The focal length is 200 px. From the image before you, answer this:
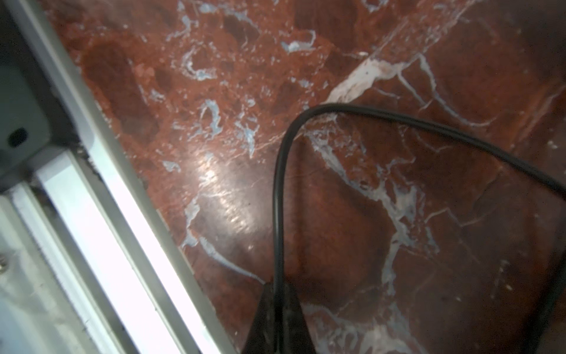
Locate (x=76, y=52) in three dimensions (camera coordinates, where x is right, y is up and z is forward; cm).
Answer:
(-10.0, 5.9, 10.0)

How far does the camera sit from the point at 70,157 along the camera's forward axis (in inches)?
4.04

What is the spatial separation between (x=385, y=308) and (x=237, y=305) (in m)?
0.074

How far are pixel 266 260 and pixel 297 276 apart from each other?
0.056 ft

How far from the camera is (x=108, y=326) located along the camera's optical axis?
0.108 m

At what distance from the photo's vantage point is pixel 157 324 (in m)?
0.106

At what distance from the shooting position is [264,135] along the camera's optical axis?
97 millimetres

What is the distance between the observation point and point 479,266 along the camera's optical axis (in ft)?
0.311

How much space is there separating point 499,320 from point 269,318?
0.375 ft

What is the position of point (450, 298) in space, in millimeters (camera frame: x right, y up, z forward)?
(85, -55, 96)

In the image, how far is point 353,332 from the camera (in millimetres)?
100

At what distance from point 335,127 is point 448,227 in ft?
0.229

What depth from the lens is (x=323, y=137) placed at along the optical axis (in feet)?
0.313

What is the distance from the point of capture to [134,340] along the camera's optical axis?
10.7 centimetres

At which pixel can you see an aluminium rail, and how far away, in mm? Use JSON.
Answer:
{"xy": [107, 214], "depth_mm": 104}
